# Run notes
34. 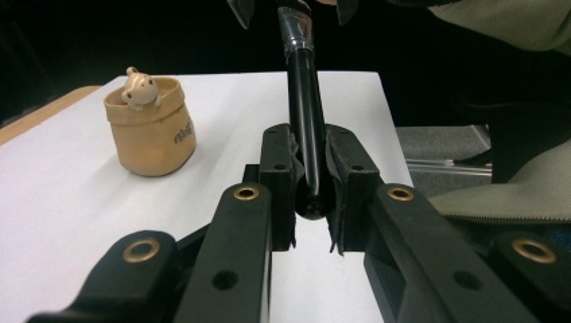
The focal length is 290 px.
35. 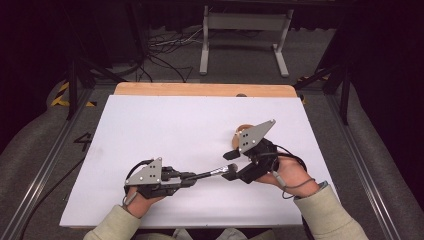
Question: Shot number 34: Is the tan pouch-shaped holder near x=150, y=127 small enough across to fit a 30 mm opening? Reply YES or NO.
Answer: NO

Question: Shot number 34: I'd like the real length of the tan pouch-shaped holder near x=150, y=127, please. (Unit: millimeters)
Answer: 106 mm

